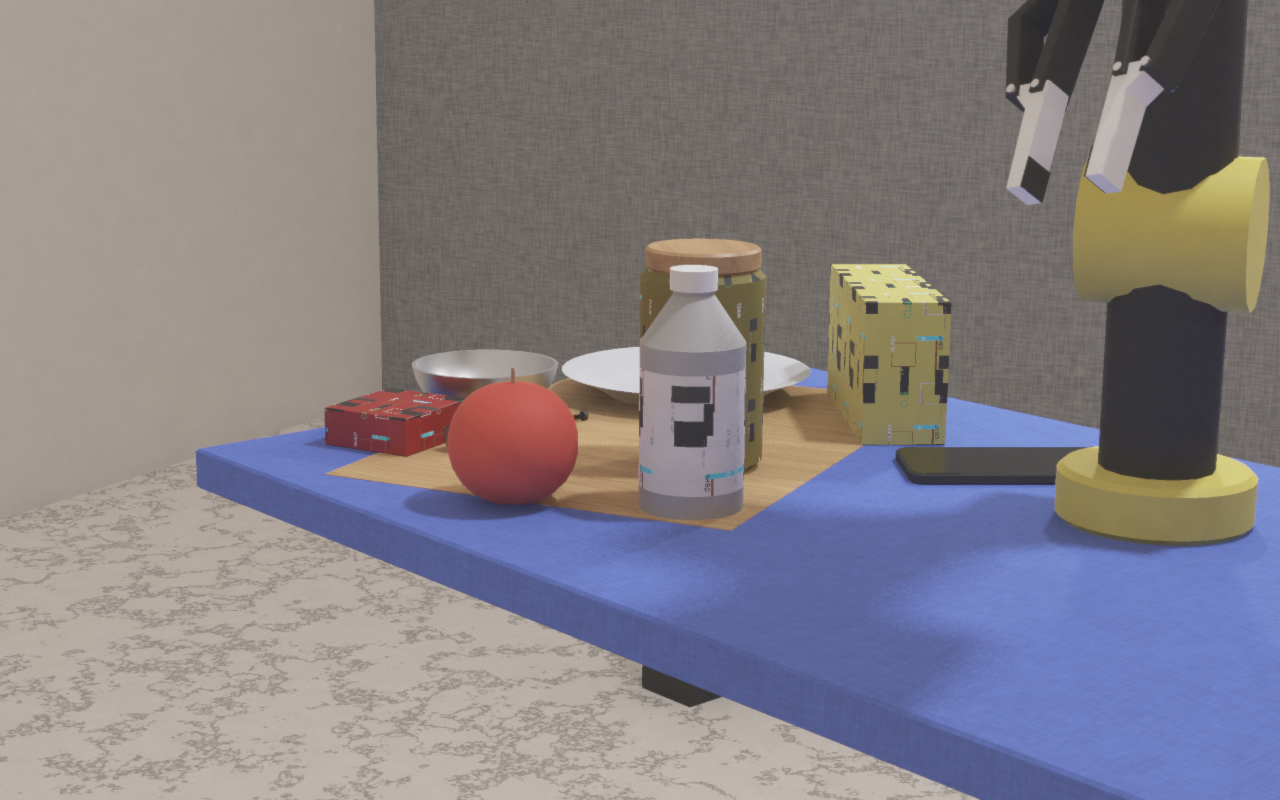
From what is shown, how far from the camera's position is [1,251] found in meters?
4.49

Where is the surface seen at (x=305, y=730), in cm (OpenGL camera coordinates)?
(-56.6, -56.0, -333.9)

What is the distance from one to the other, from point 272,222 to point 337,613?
67.55 inches

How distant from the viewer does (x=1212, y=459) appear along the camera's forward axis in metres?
1.22

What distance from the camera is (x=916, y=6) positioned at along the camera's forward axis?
4.89 metres

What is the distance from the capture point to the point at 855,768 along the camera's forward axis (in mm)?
3200

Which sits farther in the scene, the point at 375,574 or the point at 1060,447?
the point at 375,574

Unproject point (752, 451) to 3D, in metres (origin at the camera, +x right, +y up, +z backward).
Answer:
(0.077, -0.035, -1.346)

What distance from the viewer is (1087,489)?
1.21 meters

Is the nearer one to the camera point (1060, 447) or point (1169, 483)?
point (1169, 483)

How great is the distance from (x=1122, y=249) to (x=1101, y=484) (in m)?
0.14

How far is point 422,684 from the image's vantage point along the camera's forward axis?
355.6cm

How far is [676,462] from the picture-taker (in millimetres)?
1229

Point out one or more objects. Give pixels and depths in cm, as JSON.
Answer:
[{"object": "box", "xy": [390, 421], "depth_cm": 138.8}, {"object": "phone", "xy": [981, 465], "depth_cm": 134.6}]

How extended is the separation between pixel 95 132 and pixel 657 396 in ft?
12.40

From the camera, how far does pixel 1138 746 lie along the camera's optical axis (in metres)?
0.88

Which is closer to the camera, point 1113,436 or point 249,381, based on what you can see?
point 1113,436

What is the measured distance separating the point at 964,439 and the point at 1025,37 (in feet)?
1.74
